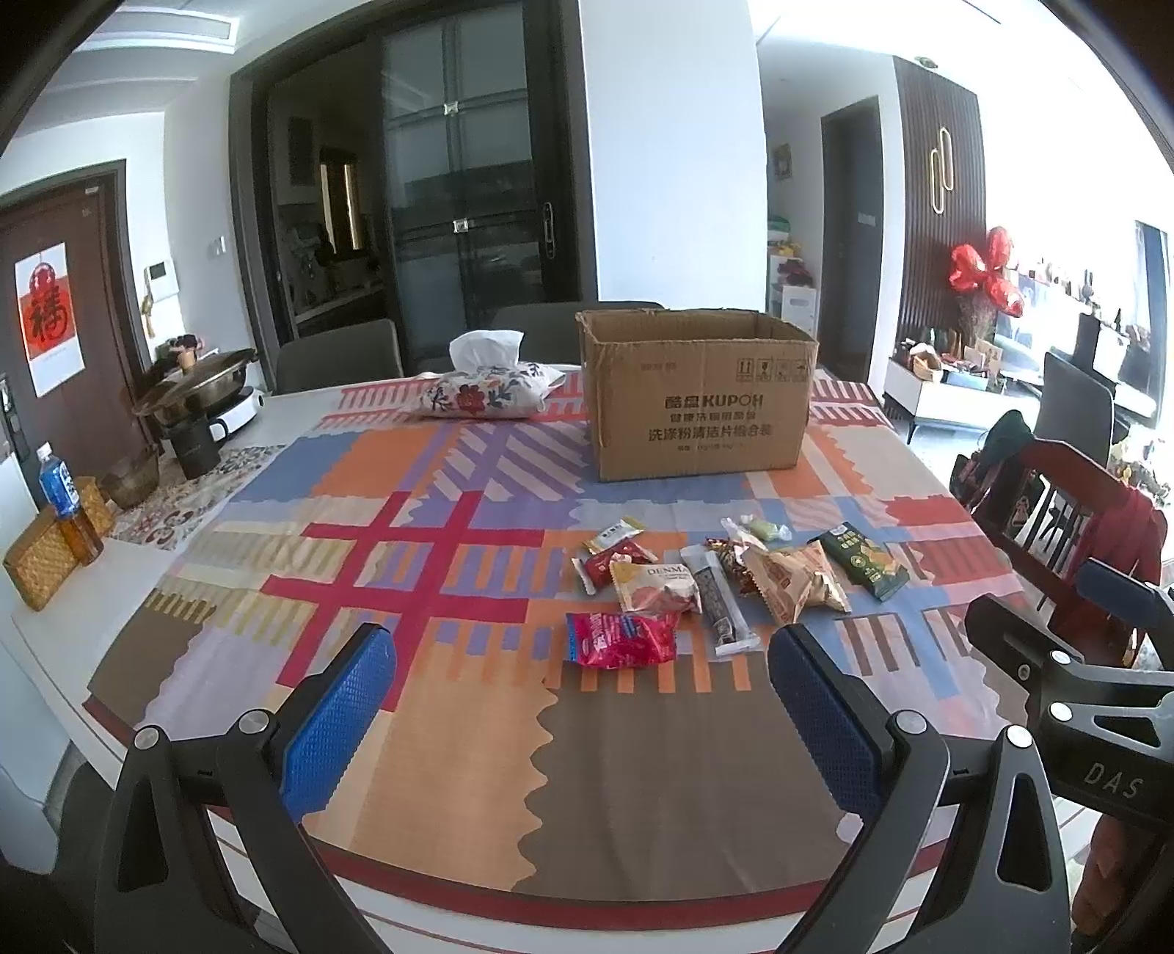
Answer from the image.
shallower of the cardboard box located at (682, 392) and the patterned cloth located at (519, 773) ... patterned cloth
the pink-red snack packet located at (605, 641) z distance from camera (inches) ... 11
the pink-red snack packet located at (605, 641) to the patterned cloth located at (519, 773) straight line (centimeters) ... 10
